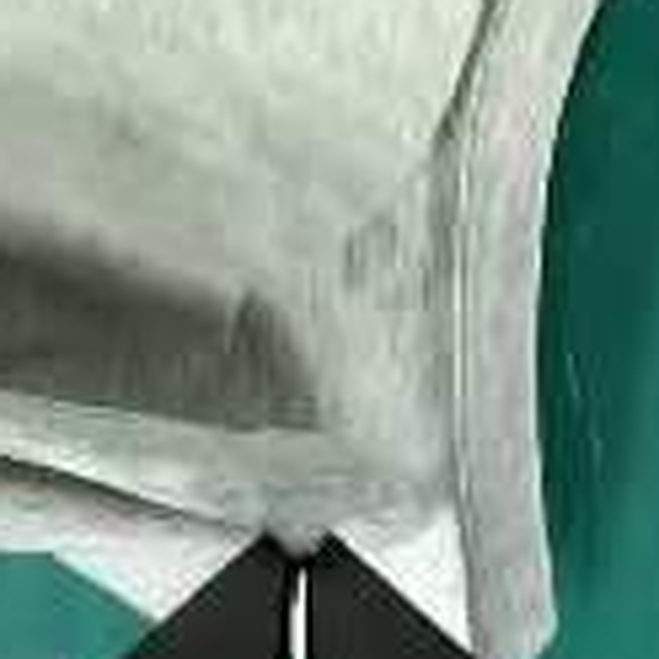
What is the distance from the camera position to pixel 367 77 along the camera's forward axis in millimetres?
238

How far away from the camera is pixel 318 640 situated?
0.133 meters

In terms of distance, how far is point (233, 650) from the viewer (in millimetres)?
124

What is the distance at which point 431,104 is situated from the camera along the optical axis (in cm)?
24.1
